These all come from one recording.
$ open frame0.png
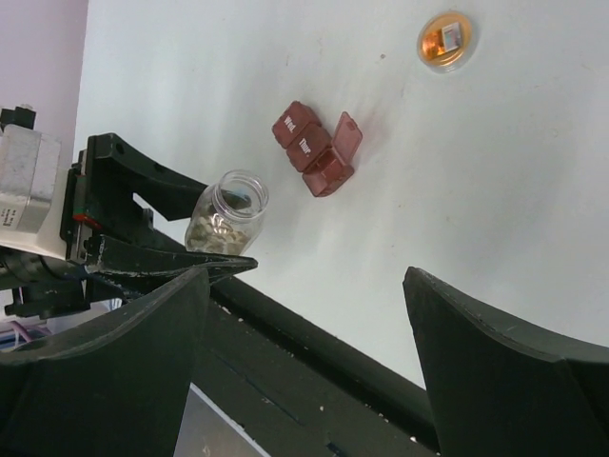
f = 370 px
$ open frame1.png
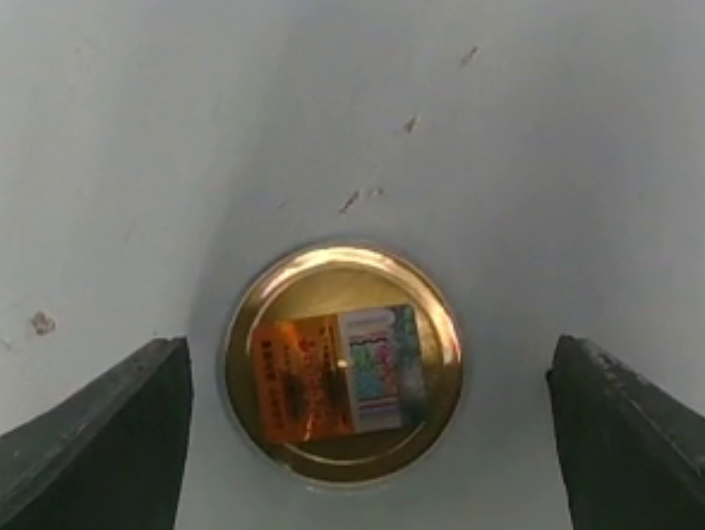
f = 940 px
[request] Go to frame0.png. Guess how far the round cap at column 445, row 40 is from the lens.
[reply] The range from the camera to the round cap at column 445, row 40 is 26.1 centimetres.
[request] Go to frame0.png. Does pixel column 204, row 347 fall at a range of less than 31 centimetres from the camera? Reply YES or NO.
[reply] NO
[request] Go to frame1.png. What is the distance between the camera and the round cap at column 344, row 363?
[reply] The round cap at column 344, row 363 sits 14.6 centimetres from the camera.
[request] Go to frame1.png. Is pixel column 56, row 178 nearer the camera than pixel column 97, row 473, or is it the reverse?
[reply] Comparing how far pixel column 56, row 178 and pixel column 97, row 473 are from the camera, the nearer is pixel column 97, row 473.
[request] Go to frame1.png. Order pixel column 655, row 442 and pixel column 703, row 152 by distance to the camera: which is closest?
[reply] Depth-wise, of pixel column 655, row 442 and pixel column 703, row 152, the nearer is pixel column 655, row 442.
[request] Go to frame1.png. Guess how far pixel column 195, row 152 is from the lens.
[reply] The camera sees pixel column 195, row 152 at a depth of 16.0 centimetres.
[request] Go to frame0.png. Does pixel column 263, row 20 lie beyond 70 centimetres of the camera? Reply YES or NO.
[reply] NO
